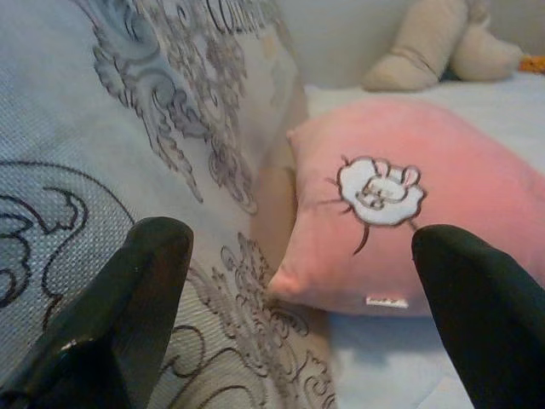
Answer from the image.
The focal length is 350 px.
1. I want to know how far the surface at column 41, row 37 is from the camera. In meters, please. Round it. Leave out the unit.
0.14
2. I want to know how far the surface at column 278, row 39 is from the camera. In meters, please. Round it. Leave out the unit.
0.84
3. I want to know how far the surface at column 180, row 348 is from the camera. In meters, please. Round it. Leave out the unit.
0.14
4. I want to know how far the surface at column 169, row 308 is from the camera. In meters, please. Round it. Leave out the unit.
0.08
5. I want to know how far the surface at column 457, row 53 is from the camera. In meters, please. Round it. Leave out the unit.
1.14
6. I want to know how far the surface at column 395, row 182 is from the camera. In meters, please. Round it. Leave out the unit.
0.29
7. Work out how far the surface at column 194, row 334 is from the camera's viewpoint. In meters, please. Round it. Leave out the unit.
0.15
